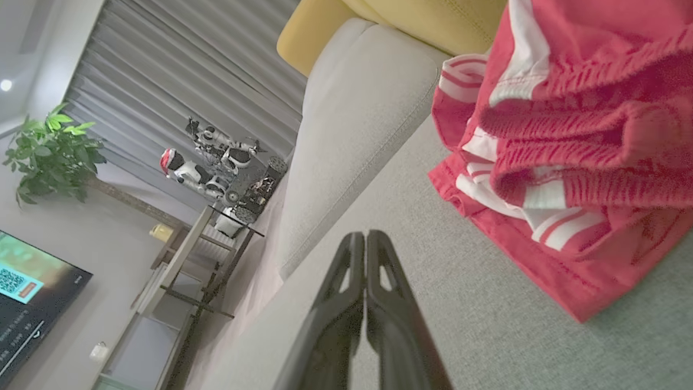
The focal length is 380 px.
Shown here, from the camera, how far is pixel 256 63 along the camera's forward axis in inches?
146.35

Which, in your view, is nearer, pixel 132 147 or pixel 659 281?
pixel 659 281

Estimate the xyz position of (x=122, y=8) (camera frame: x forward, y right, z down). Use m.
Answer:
(3.473, -1.998, -1.670)

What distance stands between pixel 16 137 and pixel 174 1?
1.73m

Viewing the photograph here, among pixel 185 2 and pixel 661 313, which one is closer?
pixel 661 313

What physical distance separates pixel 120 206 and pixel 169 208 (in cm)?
45.1

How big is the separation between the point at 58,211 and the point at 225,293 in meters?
1.63

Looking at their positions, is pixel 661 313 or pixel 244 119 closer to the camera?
pixel 661 313

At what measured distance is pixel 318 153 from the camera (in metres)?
0.89

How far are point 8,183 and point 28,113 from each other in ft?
3.52

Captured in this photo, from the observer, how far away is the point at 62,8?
339.9 centimetres

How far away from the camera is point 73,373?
231.0 centimetres

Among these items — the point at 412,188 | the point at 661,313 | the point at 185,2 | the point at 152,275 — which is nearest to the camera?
the point at 661,313

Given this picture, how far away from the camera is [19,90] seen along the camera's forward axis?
3.56 meters

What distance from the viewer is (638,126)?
12.1 centimetres

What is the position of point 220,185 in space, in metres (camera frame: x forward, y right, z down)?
(3.888, -1.281, -0.097)

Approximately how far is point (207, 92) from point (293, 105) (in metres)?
0.84

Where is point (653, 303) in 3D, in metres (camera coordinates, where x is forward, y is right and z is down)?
(0.145, 0.126, 0.045)

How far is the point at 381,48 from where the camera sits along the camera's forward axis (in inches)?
40.98

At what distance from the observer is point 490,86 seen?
0.18 m

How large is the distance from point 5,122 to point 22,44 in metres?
0.86

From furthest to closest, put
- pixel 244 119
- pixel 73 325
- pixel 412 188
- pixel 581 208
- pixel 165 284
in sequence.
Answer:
pixel 244 119, pixel 73 325, pixel 165 284, pixel 412 188, pixel 581 208

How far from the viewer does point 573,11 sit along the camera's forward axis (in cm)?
16.2
